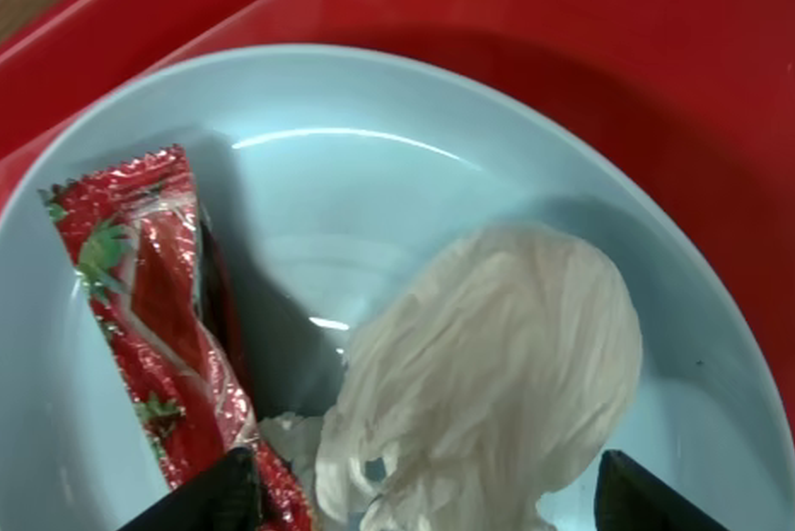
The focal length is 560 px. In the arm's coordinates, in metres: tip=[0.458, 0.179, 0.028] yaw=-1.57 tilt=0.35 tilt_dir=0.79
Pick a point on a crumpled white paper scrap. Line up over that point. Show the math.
Crumpled white paper scrap: at (483, 385)
Where the gripper would land: (427, 471)
Error right in the picture ≈ 0.008 m
Error up in the picture ≈ 0.013 m
Picture right, in the arm's axes = (cos(yaw), sin(yaw)) = (cos(-1.57), sin(-1.57)) = (0.001, -1.000)
Picture up, in the arm's axes = (-sin(yaw), cos(yaw)) = (1.000, 0.001)
Move = error right · picture right + error up · picture up = 0.008 · (0.001, -1.000) + 0.013 · (1.000, 0.001) = (0.013, -0.008) m
Target = tip + move = (0.458, 0.179) + (0.013, -0.008) = (0.471, 0.171) m
Distance to move = √(0.013² + (-0.008)²) = 0.015 m
Already lined up (within 0.02 m)? 0.015 < 0.02, so yes
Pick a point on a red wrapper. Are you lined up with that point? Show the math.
Red wrapper: at (168, 350)
Where the gripper would land: (427, 471)
Error right in the picture ≈ -0.062 m
Error up in the picture ≈ 0.012 m
Picture right, in the arm's axes = (cos(yaw), sin(yaw)) = (cos(-1.57), sin(-1.57)) = (0.001, -1.000)
Picture up, in the arm's axes = (-sin(yaw), cos(yaw)) = (1.000, 0.001)
Move = error right · picture right + error up · picture up = -0.062 · (0.001, -1.000) + 0.012 · (1.000, 0.001) = (0.012, 0.062) m
Target = tip + move = (0.458, 0.179) + (0.012, 0.062) = (0.470, 0.241) m
Distance to move = √(0.012² + 0.062²) = 0.063 m
Lined up (within 0.02 m)? 0.063 ≥ 0.02, so no
